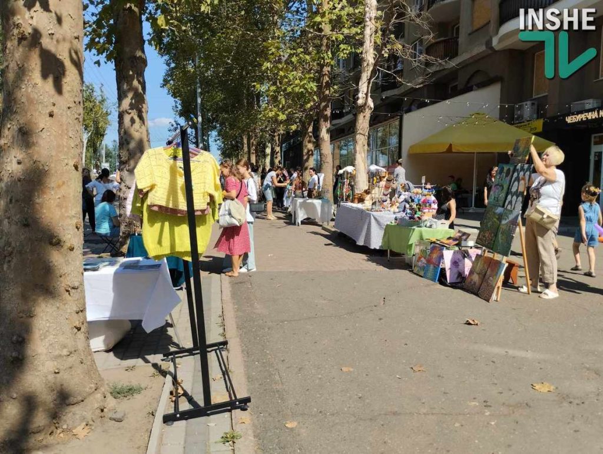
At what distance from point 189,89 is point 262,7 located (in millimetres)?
15771

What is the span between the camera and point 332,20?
15.2m

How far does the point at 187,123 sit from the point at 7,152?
3.58 feet

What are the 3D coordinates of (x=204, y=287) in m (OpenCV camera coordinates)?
(-1.42, 0.88, 7.82)

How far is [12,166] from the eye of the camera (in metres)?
3.14

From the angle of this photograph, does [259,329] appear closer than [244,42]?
Yes

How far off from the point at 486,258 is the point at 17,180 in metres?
5.94

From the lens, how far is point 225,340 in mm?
4969

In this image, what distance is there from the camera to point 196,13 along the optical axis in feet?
55.7

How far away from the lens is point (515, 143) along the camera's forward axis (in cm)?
768

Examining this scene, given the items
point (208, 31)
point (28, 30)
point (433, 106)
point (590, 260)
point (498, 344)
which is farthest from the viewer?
point (433, 106)

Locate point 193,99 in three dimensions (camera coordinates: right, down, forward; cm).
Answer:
(-791, -931, 3934)

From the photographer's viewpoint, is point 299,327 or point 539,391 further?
point 299,327

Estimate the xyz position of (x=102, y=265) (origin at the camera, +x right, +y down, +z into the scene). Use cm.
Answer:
(-188, 37, 506)

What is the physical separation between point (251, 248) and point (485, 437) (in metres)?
5.76

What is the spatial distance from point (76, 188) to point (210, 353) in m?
2.36

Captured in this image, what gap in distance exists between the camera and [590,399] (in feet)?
13.3

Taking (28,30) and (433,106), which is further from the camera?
(433,106)

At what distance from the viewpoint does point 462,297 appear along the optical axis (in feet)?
23.6

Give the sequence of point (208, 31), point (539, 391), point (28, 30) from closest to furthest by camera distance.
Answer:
1. point (28, 30)
2. point (539, 391)
3. point (208, 31)

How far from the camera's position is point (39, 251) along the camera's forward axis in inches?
126

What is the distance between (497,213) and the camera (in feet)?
24.4

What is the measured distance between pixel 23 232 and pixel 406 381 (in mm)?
3063
